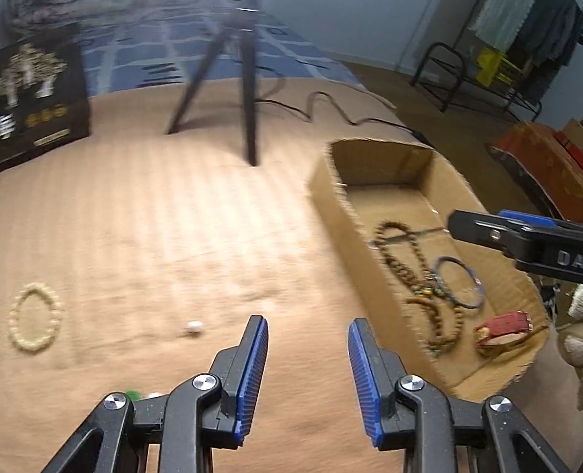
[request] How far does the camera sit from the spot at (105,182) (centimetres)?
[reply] Approx. 27.0 cm.
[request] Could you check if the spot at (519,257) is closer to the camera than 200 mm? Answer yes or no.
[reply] Yes.
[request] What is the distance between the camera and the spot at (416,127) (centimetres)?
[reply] Approx. 127.6 cm.
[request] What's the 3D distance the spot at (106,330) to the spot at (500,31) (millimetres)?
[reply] Approx. 2235 mm.
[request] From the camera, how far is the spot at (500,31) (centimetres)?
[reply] Approx. 120.8 cm.
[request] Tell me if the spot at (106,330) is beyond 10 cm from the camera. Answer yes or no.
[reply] Yes.
